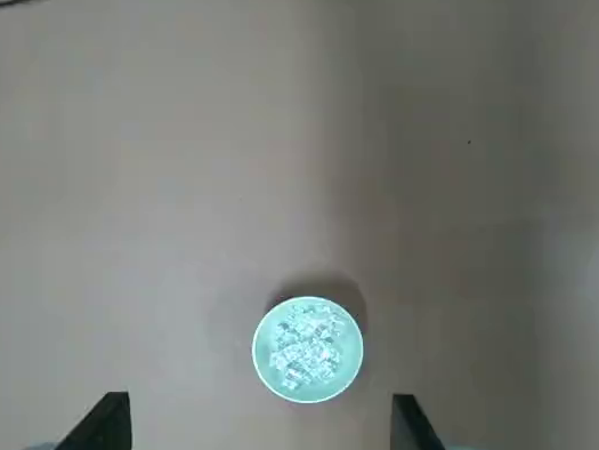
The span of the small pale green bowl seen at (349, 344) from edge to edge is 13.6 cm.
